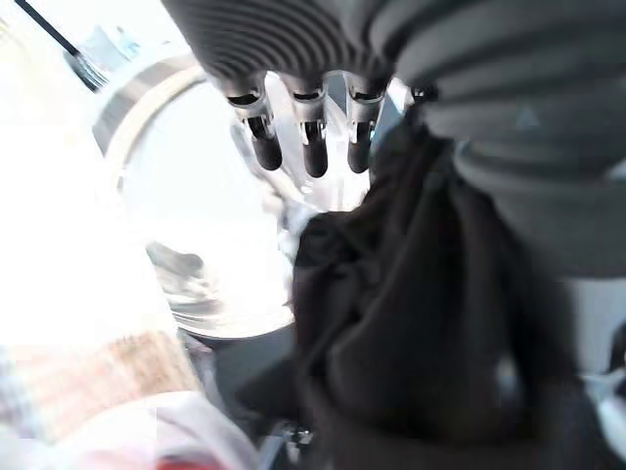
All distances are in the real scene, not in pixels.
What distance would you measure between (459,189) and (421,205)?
0.037 ft

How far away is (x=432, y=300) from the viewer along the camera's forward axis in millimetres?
73

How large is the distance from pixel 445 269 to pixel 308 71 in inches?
2.18

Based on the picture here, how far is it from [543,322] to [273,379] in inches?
9.16

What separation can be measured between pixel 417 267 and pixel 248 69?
0.202 feet

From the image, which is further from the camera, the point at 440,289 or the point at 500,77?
the point at 440,289

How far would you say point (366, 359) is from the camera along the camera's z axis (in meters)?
0.074

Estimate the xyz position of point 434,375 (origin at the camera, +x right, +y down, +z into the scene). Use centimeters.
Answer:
(2.7, 2.8, 7.2)

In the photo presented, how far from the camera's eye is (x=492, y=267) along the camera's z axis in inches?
2.60

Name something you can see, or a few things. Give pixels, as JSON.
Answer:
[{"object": "cloth", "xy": [421, 323]}]

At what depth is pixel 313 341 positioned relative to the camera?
88 millimetres

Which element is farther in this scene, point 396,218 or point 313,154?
point 313,154

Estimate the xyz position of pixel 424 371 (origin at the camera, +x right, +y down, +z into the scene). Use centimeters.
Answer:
(2.5, 2.8, 7.2)

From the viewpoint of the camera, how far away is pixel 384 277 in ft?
0.256

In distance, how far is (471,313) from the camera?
69 millimetres

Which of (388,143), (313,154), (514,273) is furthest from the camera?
(313,154)

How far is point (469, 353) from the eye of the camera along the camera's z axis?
69mm

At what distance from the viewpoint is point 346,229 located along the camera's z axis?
0.323 ft
